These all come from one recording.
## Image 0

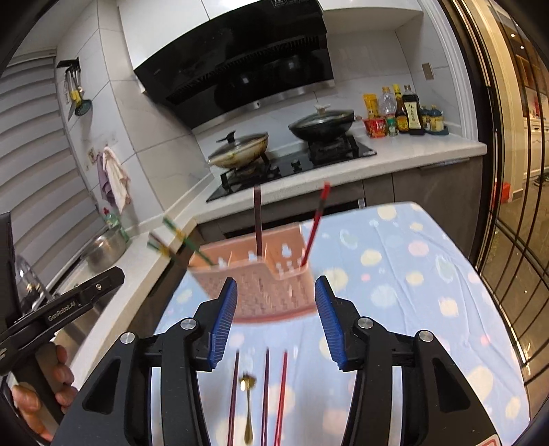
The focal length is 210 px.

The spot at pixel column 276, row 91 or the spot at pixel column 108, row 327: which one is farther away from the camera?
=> the spot at pixel column 276, row 91
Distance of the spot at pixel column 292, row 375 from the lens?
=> 0.256 m
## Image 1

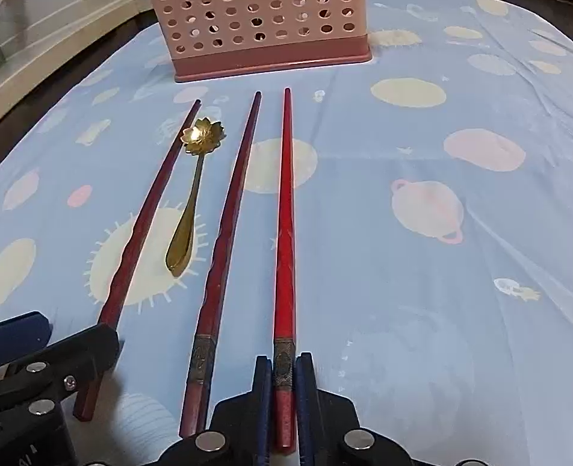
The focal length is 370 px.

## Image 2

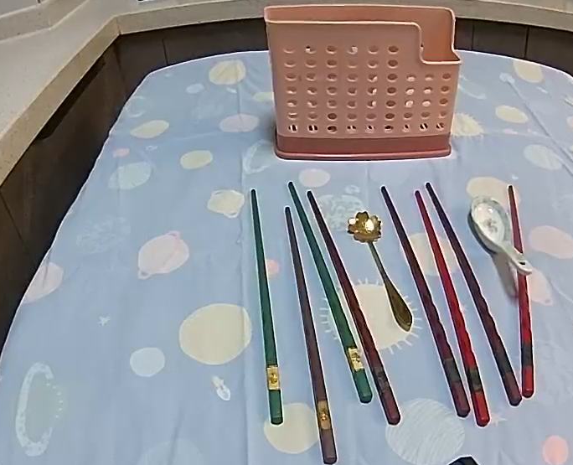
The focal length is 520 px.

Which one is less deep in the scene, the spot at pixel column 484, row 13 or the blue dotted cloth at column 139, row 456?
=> the blue dotted cloth at column 139, row 456
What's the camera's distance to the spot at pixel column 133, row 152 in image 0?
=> 0.711 m
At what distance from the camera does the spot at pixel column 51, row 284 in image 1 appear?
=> 0.172 m
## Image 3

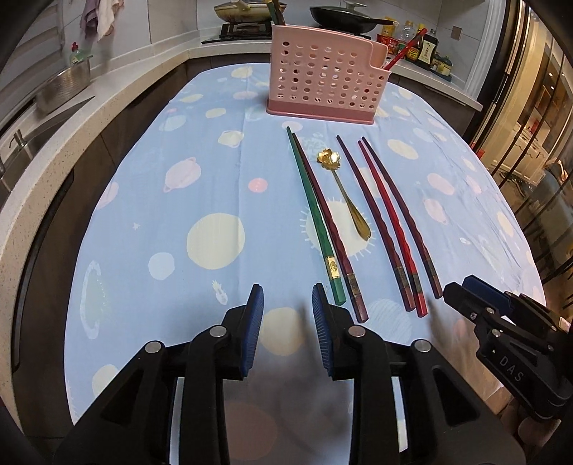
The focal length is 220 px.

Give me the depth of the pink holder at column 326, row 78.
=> 0.257 m
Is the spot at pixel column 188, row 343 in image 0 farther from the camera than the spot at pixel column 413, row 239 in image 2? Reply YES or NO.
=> NO
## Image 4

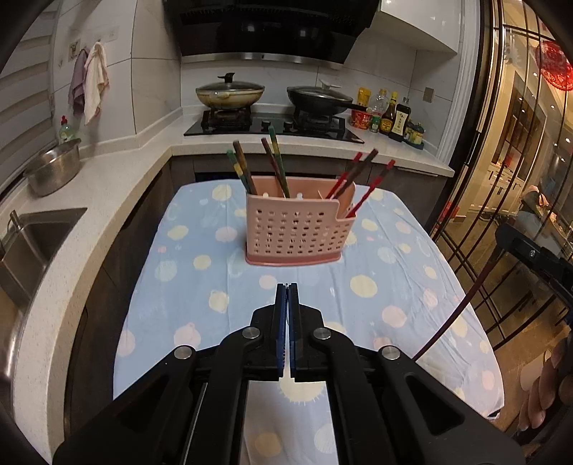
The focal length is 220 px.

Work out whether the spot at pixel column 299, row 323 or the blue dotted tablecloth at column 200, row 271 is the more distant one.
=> the blue dotted tablecloth at column 200, row 271
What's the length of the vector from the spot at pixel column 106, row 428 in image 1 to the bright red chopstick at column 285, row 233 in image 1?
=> 0.111 m
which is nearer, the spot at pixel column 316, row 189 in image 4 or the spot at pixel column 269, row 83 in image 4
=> the spot at pixel column 316, row 189 in image 4
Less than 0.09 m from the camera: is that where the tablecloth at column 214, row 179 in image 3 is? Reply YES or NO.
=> NO
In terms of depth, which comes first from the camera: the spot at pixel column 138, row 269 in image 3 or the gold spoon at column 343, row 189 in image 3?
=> the spot at pixel column 138, row 269 in image 3
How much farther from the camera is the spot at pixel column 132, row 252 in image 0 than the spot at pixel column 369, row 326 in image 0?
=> 0.682 m
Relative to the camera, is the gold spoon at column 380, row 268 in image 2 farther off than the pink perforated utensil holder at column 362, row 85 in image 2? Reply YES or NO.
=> NO
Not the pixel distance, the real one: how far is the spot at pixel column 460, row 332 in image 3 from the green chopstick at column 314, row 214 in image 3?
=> 0.186 m
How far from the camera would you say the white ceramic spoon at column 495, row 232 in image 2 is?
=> 0.422 m
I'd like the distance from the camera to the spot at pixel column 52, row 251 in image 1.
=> 0.191 m
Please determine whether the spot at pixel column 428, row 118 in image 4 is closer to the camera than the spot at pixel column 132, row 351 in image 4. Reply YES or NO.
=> NO
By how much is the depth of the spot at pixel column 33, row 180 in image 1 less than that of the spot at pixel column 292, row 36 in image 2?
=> 0.182 m
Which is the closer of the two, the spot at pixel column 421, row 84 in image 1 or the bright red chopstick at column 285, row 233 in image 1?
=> the bright red chopstick at column 285, row 233 in image 1
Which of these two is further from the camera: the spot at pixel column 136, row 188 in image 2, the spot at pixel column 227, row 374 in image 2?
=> the spot at pixel column 136, row 188 in image 2
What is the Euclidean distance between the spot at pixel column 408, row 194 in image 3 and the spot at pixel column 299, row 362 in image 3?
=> 0.217 m
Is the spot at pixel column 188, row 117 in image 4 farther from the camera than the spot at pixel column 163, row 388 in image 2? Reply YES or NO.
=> YES
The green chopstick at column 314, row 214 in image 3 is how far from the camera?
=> 0.200 m
